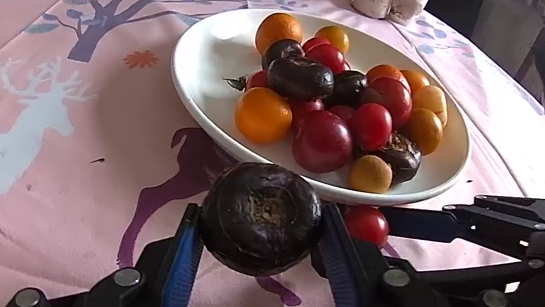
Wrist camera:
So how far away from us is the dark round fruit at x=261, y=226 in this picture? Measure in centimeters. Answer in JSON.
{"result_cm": 11}
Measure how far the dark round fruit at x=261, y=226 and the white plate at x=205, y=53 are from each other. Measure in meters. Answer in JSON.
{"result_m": 0.20}
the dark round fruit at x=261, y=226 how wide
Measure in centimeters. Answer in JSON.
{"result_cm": 4}
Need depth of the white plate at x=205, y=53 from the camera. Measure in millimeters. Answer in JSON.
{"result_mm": 281}
